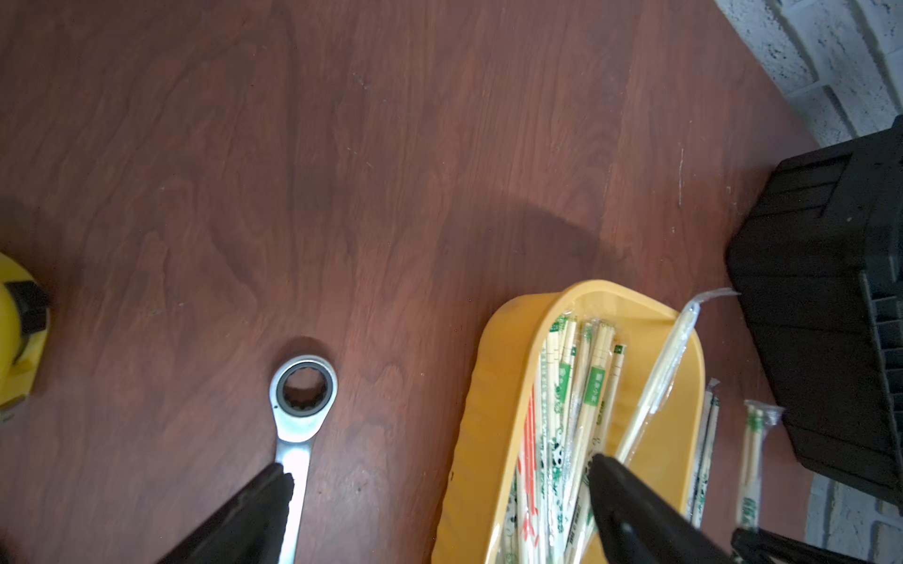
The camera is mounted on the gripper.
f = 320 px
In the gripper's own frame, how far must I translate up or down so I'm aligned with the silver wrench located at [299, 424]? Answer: down 3.9 cm
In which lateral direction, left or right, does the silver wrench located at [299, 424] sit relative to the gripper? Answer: left
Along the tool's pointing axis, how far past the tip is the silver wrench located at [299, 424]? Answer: 4.7 cm
